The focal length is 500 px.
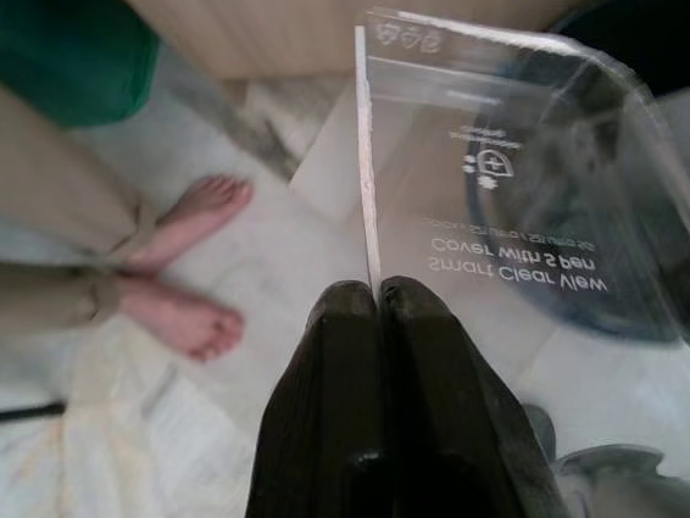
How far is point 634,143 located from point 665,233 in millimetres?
30

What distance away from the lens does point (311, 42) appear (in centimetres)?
57.9

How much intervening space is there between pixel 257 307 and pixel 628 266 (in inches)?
25.01

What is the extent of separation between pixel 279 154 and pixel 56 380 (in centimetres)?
52.7

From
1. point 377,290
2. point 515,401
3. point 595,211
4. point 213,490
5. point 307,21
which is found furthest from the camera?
point 213,490

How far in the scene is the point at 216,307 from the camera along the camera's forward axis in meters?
0.732

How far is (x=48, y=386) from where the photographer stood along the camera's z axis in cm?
80.4

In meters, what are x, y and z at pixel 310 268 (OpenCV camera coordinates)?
(-0.053, 0.013, 0.725)

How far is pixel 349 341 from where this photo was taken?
70 mm

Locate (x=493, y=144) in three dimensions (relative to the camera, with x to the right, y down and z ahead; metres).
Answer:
(0.049, -0.038, 0.163)

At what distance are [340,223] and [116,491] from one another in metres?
0.542

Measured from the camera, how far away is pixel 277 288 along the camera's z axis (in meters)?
0.731

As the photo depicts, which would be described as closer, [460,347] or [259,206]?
[460,347]

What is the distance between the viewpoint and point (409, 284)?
3.43 inches

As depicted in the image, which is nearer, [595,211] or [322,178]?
[595,211]

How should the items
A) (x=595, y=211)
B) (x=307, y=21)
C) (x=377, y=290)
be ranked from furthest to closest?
(x=307, y=21), (x=595, y=211), (x=377, y=290)

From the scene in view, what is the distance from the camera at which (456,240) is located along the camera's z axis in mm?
140

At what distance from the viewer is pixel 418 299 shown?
0.081 metres

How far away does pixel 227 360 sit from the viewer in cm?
73.2

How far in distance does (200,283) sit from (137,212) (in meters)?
0.176

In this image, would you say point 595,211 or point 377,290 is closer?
point 377,290

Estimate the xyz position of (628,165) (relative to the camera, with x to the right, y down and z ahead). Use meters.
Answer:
(0.087, -0.029, 0.151)

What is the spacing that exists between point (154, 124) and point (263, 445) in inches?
34.24
